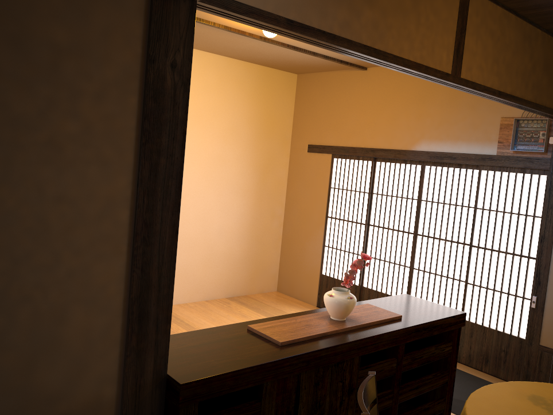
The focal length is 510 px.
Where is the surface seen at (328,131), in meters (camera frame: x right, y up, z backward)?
(0.67, 0.99, -6.56)

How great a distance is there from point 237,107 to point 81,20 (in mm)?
4797

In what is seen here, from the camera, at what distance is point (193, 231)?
246 inches

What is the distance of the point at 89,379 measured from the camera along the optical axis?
186cm

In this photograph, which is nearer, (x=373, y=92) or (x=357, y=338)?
(x=357, y=338)

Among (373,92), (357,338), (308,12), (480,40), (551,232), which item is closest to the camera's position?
(308,12)

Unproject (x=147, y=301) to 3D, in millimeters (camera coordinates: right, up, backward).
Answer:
(-494, -358, -1956)

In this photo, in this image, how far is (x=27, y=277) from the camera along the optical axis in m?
1.67

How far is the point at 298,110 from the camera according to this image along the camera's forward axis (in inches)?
275

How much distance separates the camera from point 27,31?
1.57 meters

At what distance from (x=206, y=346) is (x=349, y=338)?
770 millimetres

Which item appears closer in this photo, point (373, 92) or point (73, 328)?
point (73, 328)

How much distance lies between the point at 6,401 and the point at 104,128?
96cm

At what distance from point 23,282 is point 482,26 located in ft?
10.1

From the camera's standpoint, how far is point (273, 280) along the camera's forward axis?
23.7ft

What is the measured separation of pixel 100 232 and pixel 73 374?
51cm

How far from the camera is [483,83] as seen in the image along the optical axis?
11.2 feet

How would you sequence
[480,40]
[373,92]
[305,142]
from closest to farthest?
[480,40] → [373,92] → [305,142]

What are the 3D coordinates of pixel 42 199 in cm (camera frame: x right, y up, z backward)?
(-77, 3, -167)

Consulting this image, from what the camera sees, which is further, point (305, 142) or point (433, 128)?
point (305, 142)

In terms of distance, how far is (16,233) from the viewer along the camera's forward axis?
1629 mm

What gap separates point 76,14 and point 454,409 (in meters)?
3.96

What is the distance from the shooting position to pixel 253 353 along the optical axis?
92.8 inches
